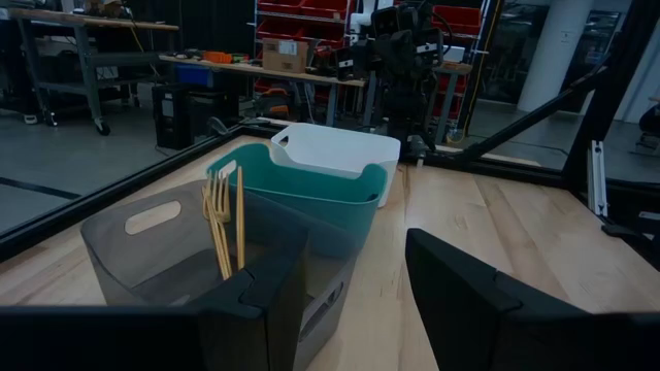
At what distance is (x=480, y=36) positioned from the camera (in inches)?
154.91

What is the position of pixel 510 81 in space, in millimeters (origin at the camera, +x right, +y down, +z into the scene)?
(2529, -1514, 4690)

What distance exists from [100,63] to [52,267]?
12.604 ft

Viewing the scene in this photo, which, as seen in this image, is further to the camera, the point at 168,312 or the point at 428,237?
the point at 428,237

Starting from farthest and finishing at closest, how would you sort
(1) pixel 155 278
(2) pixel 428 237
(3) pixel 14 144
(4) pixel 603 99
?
(3) pixel 14 144 → (4) pixel 603 99 → (1) pixel 155 278 → (2) pixel 428 237

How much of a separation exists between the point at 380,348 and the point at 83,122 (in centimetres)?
432.9

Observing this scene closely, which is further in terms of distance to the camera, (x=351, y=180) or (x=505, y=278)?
(x=351, y=180)

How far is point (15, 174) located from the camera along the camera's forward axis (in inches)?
90.73

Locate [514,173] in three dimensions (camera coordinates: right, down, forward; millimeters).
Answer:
(380, -32, 694)

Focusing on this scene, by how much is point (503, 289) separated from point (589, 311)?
0.374 m

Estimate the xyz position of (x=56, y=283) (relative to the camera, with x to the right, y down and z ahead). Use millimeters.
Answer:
(-250, 86, 299)

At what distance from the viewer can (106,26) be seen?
10.674 ft

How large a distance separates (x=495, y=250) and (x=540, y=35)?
519.1 centimetres

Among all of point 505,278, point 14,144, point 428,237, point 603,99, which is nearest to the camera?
point 505,278

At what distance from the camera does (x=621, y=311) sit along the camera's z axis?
0.347 meters

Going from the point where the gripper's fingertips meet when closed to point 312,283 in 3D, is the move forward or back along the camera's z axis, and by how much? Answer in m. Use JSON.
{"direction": "forward", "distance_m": 0.215}

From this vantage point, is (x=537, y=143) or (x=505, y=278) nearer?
(x=505, y=278)

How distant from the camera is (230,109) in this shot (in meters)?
3.167

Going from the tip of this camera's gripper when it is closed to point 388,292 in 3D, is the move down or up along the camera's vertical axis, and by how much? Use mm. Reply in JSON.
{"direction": "down", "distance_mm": 85}

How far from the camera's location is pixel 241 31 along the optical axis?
4160mm

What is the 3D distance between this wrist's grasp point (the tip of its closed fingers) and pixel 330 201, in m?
0.212

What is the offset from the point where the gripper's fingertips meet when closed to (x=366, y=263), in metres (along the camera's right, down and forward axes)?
(0.028, 0.064, 0.264)

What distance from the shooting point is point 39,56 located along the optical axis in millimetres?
3299

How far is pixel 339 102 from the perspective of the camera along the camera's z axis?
11.641 ft

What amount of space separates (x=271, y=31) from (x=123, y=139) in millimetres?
2214

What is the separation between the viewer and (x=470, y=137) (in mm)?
3797

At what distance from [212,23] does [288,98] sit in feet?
5.694
